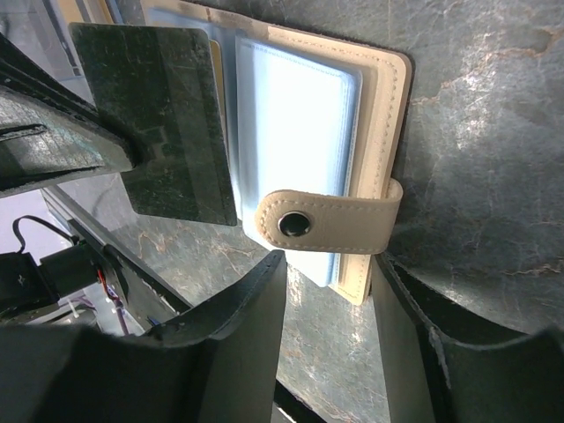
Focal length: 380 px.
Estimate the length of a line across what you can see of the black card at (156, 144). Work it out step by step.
Actual size: about 8.3 cm
Edges: (138, 26), (167, 217)
Size in the image = sqrt((167 - 138)^2 + (217 - 26)^2) = 193 px
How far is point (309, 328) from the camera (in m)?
0.215
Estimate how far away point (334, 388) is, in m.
0.222
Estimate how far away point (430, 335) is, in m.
0.068
